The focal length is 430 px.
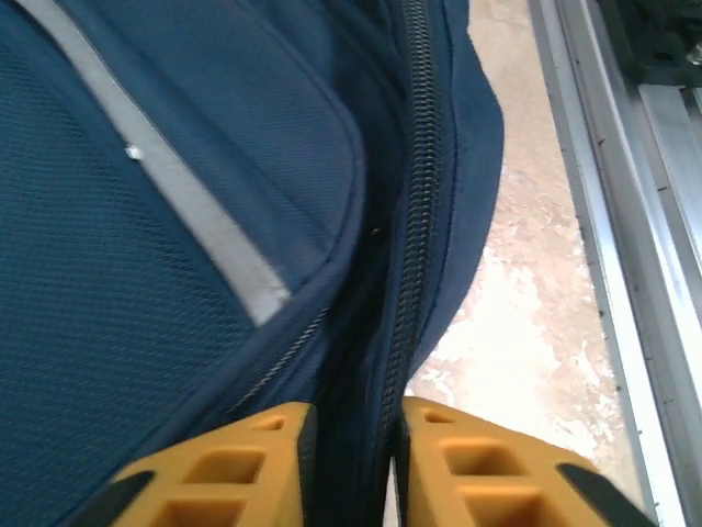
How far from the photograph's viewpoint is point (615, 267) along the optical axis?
0.614 ft

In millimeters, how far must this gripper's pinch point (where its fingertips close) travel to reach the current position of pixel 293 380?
16

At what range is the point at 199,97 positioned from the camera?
11.9cm

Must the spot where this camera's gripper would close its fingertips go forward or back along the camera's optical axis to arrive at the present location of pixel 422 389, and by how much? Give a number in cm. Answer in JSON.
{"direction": "forward", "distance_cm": 6.2}

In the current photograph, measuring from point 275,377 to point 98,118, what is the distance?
87mm

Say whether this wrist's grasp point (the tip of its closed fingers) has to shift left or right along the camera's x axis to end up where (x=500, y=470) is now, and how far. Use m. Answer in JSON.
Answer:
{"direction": "right", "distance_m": 0.025}

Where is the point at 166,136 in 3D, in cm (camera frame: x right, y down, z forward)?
(-4.6, -3.2, 10.9)

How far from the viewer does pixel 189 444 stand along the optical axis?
0.07m

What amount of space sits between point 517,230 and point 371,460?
0.14m

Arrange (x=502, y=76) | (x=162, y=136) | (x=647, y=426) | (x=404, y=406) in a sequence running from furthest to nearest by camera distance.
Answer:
(x=502, y=76)
(x=647, y=426)
(x=162, y=136)
(x=404, y=406)

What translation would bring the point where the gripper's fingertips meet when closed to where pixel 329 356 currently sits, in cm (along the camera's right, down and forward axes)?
(-0.5, -1.2, 0.8)

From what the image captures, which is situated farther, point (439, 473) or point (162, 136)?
point (162, 136)

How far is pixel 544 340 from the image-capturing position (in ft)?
0.54

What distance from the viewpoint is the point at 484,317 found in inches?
6.63

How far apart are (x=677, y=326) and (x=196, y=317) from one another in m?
0.18

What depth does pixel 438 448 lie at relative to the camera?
0.225 ft

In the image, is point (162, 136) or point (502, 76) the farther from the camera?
point (502, 76)

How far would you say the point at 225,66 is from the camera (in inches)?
4.87

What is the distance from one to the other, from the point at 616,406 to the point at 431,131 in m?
0.13

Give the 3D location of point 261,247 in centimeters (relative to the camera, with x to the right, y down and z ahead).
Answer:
(-2.0, -0.3, 9.9)

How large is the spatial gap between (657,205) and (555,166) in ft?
0.16

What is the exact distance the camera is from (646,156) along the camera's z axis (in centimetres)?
21.0

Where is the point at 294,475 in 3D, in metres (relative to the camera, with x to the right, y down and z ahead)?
(-0.009, 0.036, 0.071)

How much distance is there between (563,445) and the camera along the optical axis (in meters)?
0.15

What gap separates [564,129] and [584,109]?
0.061 feet

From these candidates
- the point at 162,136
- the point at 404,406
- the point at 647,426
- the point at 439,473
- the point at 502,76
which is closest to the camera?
the point at 439,473

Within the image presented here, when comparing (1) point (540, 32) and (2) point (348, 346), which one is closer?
(2) point (348, 346)
